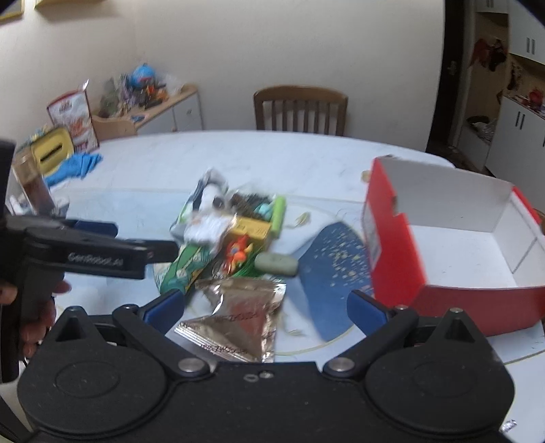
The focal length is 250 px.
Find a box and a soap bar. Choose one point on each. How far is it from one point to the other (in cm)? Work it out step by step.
Box: pixel (451, 237), depth ≈ 33.4 cm
Soap bar: pixel (267, 262), depth ≈ 30.3 cm
Offset in the image plane ≈ 30.0 cm
Depth offset = 33.4 - 30.3 = 3.1 cm
Straight-line distance = √(offset in the image plane² + depth offset²) = √(30.0² + 3.1²) = 30.2 cm
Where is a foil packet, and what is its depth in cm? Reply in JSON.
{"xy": [239, 331], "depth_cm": 22.1}
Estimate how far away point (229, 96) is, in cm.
119.2
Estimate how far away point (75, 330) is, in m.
0.068
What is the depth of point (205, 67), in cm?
108.6
